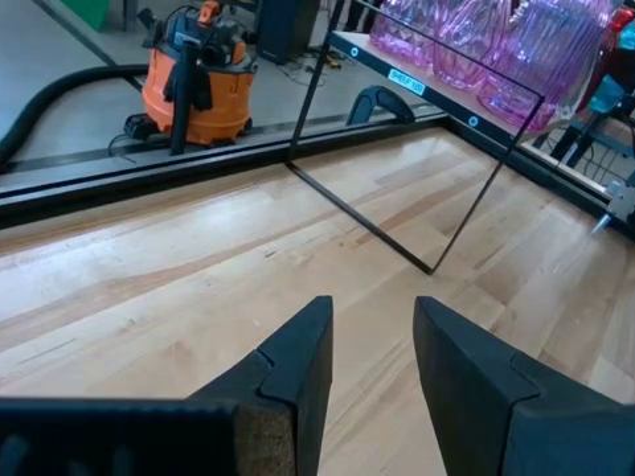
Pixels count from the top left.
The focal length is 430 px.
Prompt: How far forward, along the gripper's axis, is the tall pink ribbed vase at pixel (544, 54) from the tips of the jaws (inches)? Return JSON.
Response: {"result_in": 10.3}

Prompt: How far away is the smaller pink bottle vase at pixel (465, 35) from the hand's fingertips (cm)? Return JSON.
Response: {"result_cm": 32.8}

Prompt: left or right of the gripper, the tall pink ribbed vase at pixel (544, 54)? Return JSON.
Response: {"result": "right"}

